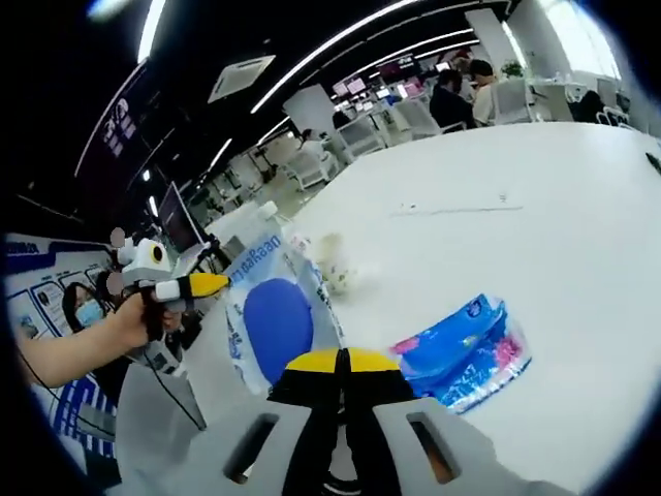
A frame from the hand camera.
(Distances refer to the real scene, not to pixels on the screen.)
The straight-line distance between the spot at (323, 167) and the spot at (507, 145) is 256.0 cm.
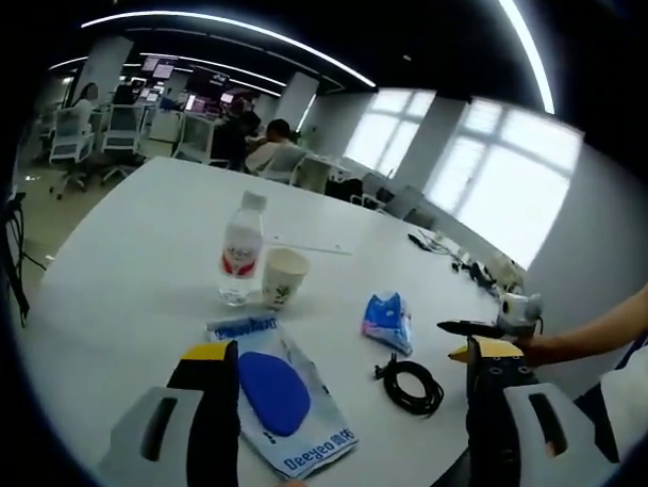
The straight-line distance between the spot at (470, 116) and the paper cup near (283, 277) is 327.4 cm.
